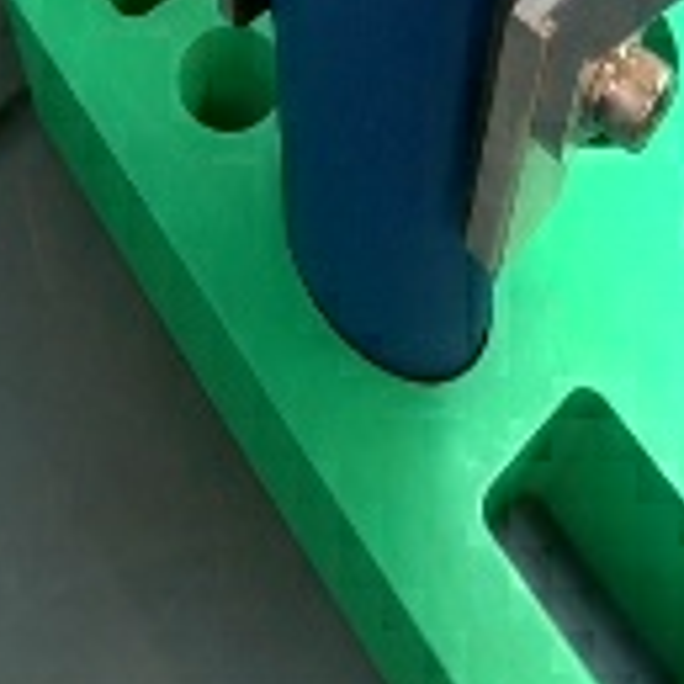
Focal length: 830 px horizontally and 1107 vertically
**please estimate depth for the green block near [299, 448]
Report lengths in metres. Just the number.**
0.173

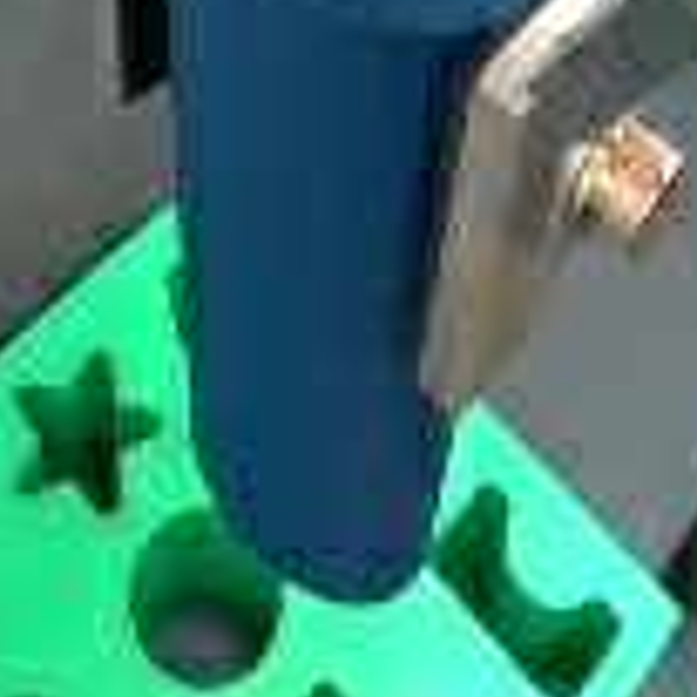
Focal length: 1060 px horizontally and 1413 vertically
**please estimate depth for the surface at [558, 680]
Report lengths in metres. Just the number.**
0.402

